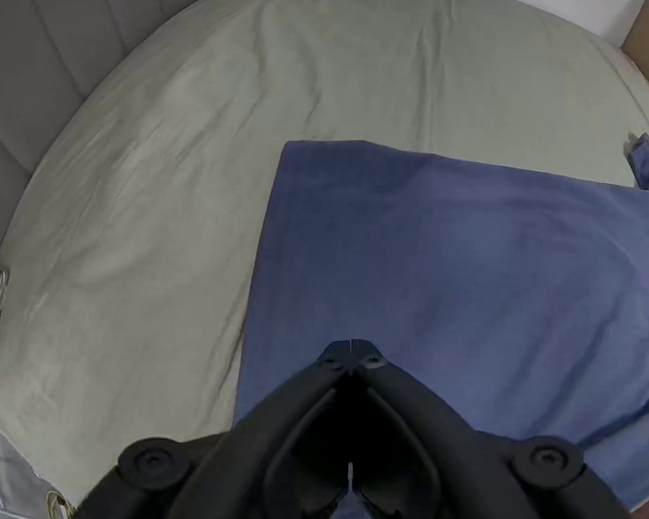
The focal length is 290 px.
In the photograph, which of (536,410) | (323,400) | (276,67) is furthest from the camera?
(276,67)

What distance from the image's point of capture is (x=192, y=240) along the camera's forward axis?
0.220 m

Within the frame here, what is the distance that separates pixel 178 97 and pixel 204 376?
32.1 cm

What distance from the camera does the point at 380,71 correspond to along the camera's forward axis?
29.4 centimetres

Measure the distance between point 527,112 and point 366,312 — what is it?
31.9cm

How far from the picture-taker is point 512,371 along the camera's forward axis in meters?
0.169

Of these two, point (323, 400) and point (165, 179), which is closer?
point (323, 400)

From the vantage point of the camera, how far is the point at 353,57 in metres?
0.309

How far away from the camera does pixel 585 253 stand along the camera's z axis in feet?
0.643

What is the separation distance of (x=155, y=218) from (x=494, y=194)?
0.305m

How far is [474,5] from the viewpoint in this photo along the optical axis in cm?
42.0

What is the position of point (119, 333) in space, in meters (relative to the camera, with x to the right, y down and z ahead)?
(-0.166, 0.064, 0.193)

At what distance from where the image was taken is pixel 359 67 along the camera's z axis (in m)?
0.299

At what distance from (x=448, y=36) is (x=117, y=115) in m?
0.521

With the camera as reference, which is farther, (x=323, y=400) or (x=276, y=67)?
(x=276, y=67)

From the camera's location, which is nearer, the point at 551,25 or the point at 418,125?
the point at 418,125

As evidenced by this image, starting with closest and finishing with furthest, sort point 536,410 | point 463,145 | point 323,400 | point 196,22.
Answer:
1. point 323,400
2. point 536,410
3. point 463,145
4. point 196,22

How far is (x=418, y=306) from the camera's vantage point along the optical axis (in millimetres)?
192

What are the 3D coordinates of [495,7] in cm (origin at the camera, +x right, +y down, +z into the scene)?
(41.4, -61.0, 42.9)

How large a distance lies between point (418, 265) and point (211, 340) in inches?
6.22

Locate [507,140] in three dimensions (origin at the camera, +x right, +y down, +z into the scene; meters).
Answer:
(0.195, -0.124, 0.247)

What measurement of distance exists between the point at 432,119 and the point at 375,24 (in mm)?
251

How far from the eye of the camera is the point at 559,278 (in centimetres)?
19.1
